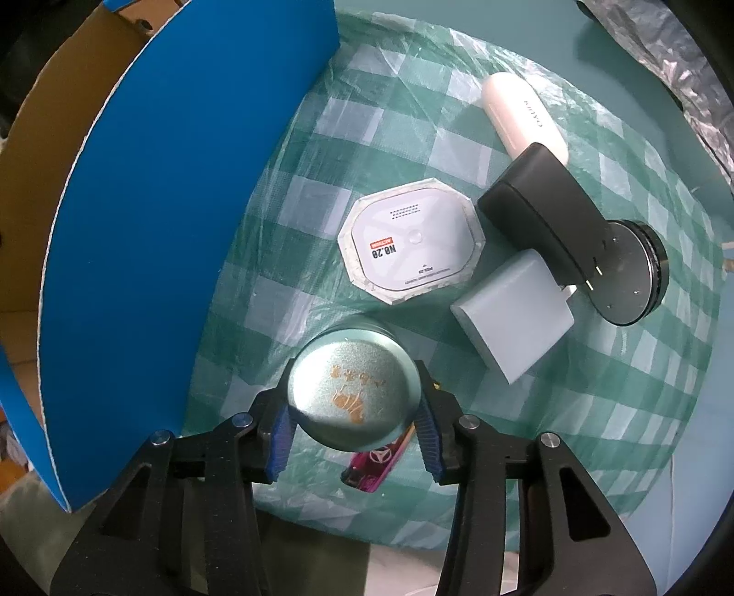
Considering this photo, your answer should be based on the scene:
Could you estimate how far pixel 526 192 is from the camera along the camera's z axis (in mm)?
102

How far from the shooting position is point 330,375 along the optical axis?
0.094m

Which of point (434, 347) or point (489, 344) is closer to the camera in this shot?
point (489, 344)

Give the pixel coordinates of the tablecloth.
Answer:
(619, 390)

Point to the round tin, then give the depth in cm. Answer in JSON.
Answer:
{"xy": [353, 394], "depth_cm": 9.3}

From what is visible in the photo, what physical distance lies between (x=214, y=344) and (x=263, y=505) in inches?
4.69

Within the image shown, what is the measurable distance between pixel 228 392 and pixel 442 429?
130mm

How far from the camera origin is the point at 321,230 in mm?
149

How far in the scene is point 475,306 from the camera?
0.118 m

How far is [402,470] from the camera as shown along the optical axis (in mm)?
147

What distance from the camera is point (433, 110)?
0.470 ft

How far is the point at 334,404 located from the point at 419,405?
0.031m

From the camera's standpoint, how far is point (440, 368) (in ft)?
0.475

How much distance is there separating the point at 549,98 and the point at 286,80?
188 mm

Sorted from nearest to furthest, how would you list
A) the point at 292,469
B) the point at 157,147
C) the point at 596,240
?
the point at 157,147 → the point at 596,240 → the point at 292,469

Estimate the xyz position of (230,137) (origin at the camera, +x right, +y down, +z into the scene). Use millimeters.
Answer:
(-56, -72, 104)

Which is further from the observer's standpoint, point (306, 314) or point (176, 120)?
point (306, 314)

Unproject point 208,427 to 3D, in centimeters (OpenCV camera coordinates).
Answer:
(-9.7, 8.6, 15.3)

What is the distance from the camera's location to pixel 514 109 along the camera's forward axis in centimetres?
11.4
